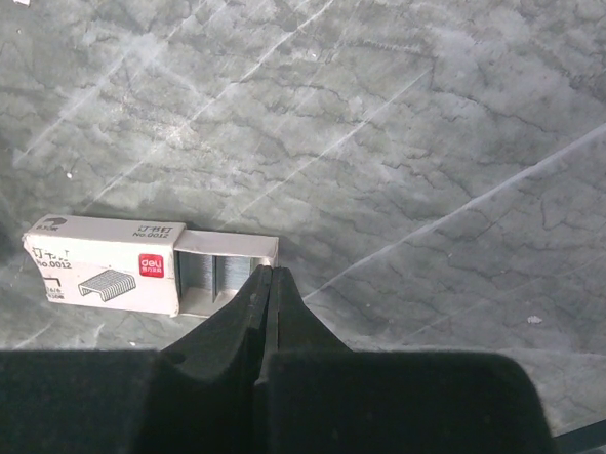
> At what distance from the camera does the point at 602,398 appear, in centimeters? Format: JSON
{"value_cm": 16.3}
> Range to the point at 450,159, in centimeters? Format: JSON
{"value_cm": 13.8}
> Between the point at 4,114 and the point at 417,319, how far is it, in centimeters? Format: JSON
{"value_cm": 16.7}
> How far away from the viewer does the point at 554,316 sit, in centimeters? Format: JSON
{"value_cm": 15.3}
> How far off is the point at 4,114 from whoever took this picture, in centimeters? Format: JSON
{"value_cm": 15.6}
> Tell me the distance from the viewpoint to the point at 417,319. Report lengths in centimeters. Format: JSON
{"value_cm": 16.2}
